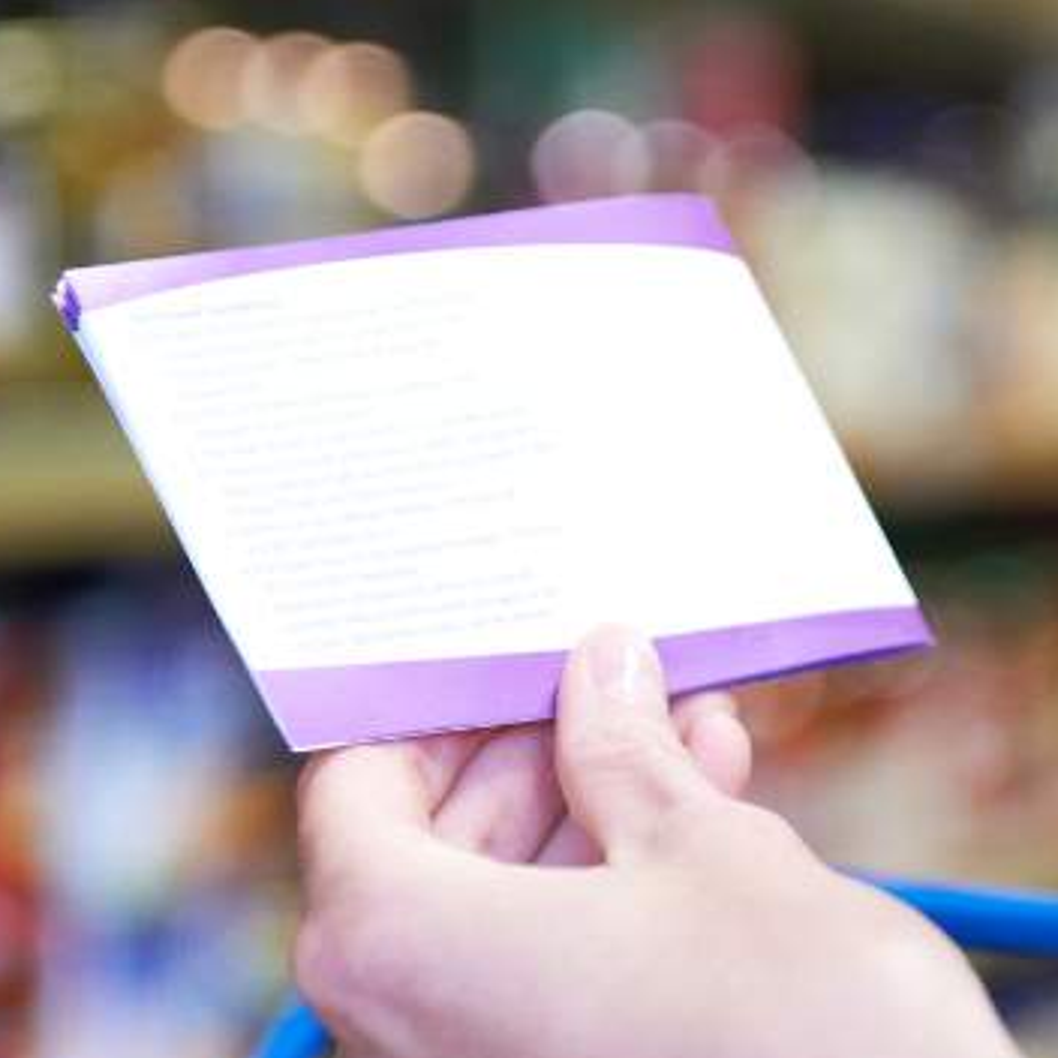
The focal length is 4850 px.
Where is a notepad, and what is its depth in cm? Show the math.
Pixel: (488, 461)
Edge pixels: (100, 386), (876, 521)
Size in the image = √((876 − 100)² + (521 − 386)²) = 788 px
Actual size ≈ 12.0 cm
Depth = focal length × actual size / size in the image = 4850 × 12.0 / 788 = 73.9 cm
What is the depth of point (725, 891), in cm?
67.7
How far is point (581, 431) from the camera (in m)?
0.74
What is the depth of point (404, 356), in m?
0.74
